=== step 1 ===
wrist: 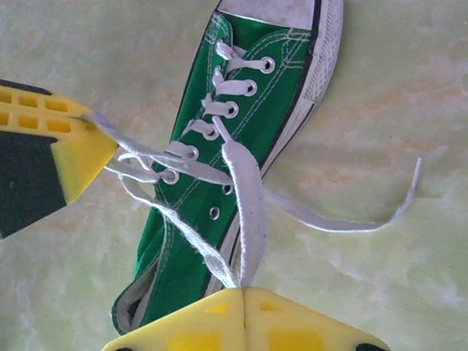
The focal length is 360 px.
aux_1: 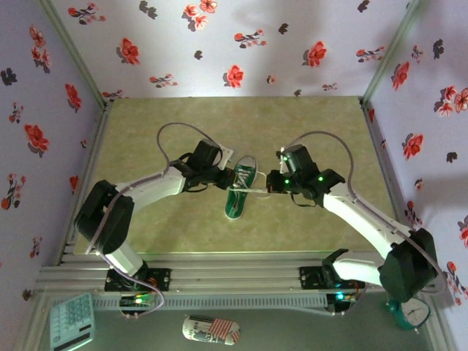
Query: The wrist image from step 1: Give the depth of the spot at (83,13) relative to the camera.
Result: 34.3 cm.
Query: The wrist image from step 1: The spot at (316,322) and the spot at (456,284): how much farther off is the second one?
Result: 12.1 cm.
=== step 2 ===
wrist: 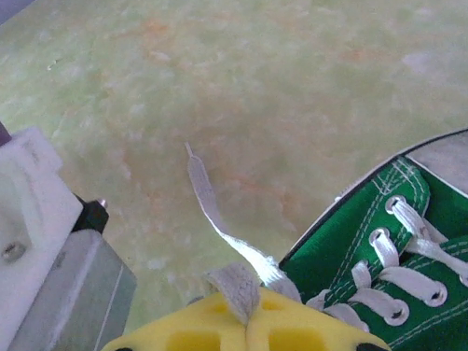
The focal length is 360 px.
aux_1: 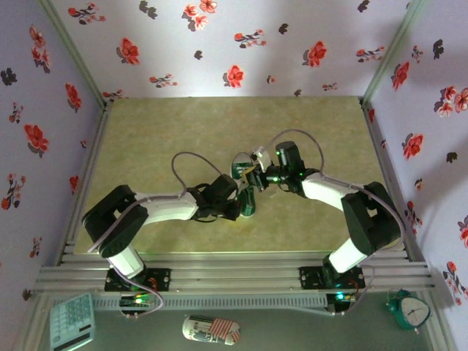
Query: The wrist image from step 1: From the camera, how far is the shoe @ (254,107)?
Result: 21.3 cm.
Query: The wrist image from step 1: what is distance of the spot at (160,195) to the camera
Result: 21.1 cm.
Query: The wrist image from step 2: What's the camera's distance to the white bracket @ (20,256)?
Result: 9.5 cm.
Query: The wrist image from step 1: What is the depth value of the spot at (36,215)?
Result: 16.7 cm.
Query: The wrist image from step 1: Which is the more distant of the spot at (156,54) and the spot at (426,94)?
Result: The spot at (156,54).
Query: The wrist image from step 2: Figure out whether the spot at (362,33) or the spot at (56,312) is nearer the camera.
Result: The spot at (56,312).
